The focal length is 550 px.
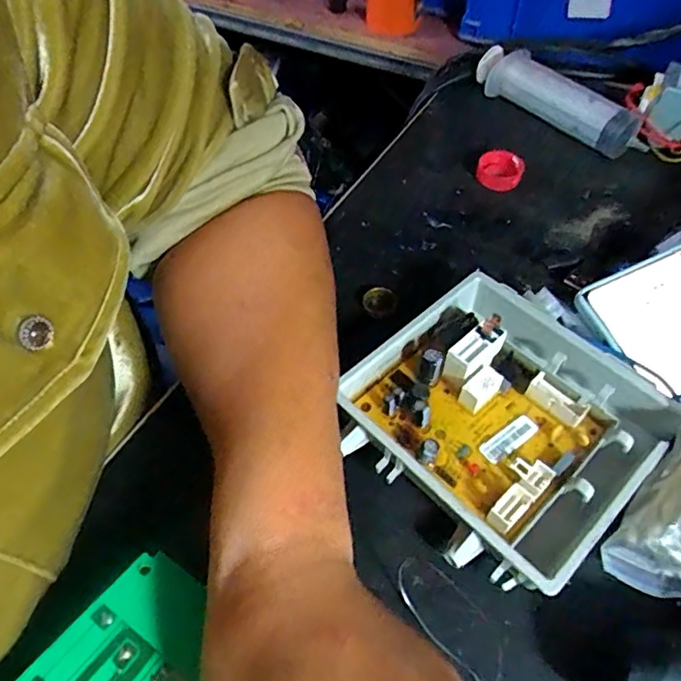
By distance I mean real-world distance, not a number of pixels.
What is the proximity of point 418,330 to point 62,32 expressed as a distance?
0.189 metres

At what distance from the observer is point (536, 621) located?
220mm

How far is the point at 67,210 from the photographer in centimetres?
16.0

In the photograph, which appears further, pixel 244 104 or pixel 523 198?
pixel 523 198

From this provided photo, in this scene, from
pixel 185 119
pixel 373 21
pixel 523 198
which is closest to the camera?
pixel 185 119

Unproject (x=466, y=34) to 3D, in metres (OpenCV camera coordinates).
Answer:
(0.133, -0.322, 0.579)

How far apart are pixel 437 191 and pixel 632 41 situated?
8.98 inches

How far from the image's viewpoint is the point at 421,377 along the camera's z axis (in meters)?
0.266

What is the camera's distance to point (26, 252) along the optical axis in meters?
0.152

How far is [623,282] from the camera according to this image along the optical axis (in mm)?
299

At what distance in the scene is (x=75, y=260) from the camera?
0.543ft

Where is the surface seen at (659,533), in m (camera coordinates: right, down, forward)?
(0.124, 0.075, 0.214)

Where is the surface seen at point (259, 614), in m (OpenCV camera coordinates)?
(-0.024, 0.080, 0.159)

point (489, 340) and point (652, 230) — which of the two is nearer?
point (489, 340)

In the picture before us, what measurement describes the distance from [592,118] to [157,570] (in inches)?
15.78

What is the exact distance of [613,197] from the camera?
1.230 feet

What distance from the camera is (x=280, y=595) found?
0.163m

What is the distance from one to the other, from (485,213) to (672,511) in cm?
21.2

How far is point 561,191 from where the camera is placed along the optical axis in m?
0.375

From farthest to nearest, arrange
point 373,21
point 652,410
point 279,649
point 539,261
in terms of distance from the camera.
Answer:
point 373,21, point 539,261, point 652,410, point 279,649

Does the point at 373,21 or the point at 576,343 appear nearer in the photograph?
the point at 576,343

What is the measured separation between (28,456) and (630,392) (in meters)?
0.252

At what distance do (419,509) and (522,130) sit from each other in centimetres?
31.3
